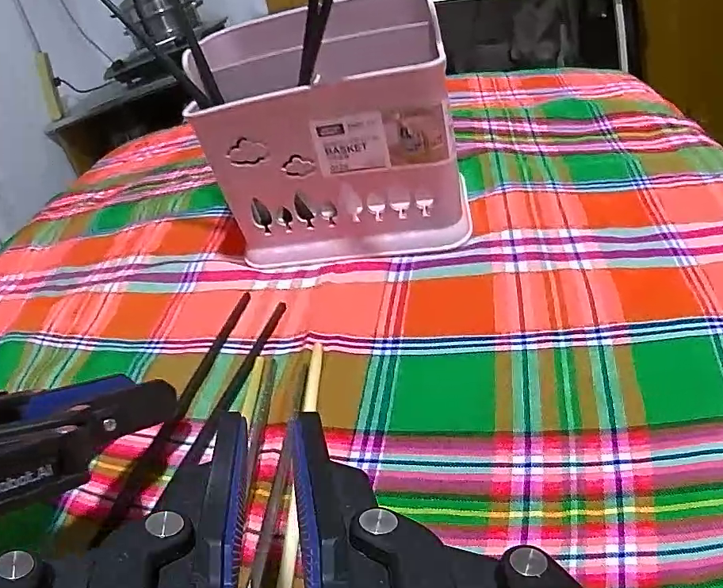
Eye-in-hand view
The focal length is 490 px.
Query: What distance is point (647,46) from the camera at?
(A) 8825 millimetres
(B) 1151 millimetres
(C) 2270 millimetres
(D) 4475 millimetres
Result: B
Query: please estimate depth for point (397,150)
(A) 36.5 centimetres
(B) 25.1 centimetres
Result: B
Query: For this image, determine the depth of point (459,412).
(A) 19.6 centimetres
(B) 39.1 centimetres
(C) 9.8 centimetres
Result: A
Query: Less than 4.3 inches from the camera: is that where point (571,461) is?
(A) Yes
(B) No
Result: B
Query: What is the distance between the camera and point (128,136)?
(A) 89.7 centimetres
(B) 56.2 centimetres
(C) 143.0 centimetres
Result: C
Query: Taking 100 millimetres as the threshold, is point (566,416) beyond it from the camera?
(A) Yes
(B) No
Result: A
